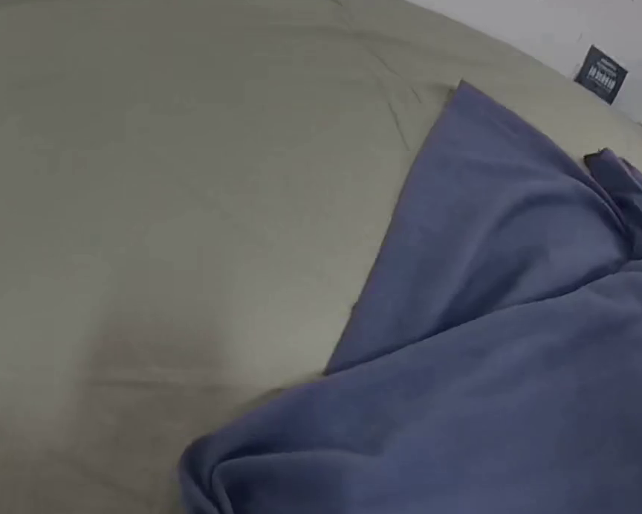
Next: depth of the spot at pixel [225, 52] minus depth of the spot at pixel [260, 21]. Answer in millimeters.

-66 mm

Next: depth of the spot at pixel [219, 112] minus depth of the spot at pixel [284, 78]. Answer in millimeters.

-64 mm

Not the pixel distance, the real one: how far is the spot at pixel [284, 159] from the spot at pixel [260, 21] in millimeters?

187 mm

